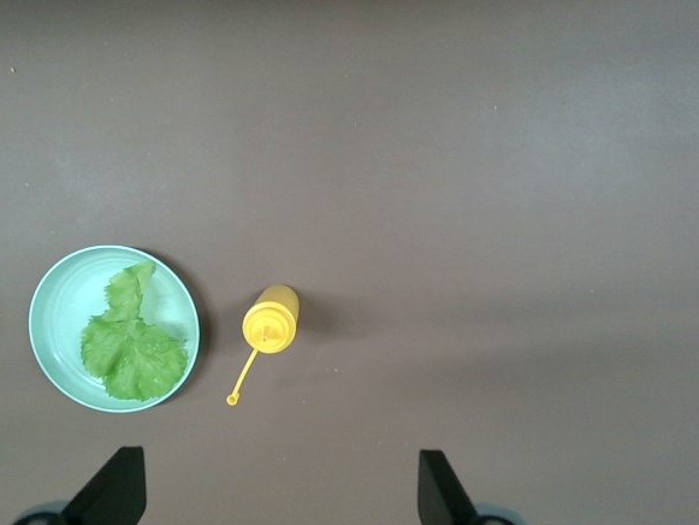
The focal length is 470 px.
Taking min over x of the image's centre point and the lettuce leaf, which would be picked, the centre or the object? -> the object
Asked which side of the lettuce leaf the yellow squeeze bottle located at (270, 322) is on, which answer would be a lie, right or left? -> left
